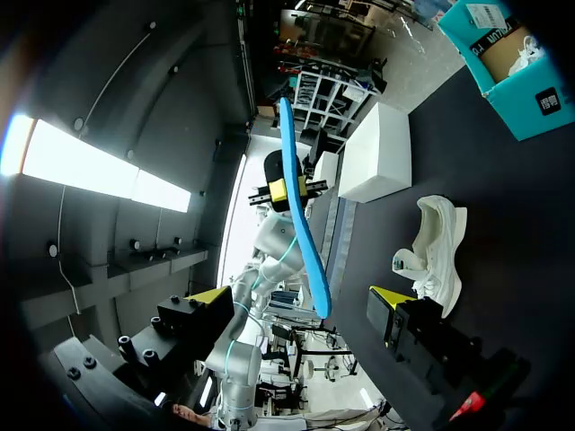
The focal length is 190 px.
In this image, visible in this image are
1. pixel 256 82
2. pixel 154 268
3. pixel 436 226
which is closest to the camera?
pixel 436 226

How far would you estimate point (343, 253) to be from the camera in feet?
3.470

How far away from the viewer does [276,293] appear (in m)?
3.739

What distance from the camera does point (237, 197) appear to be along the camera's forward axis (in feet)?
15.949

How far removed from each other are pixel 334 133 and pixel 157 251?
16.486ft

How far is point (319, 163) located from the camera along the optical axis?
1.736m

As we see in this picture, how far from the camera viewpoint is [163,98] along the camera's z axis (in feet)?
6.113

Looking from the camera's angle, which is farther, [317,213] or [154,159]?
[154,159]

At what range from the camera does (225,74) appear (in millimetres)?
2669

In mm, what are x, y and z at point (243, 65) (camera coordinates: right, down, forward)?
(-1233, -3309, 2842)

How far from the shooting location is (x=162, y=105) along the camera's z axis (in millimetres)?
1926

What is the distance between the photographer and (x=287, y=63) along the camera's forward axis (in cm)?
239.0

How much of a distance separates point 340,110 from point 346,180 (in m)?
4.004

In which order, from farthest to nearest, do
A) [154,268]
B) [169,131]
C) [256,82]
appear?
[256,82] → [169,131] → [154,268]

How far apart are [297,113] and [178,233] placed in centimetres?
410.4

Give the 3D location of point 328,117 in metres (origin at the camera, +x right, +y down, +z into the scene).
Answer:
(0.697, -2.669, 4.298)

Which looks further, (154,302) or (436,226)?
(154,302)

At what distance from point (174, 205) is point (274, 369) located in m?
5.288

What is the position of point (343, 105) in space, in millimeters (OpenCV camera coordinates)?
(988, -2694, 3734)

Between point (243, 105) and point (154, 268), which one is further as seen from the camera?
point (243, 105)

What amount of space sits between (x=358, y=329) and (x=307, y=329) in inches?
66.29

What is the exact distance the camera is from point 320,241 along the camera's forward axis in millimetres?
1696

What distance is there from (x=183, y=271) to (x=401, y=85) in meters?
5.855
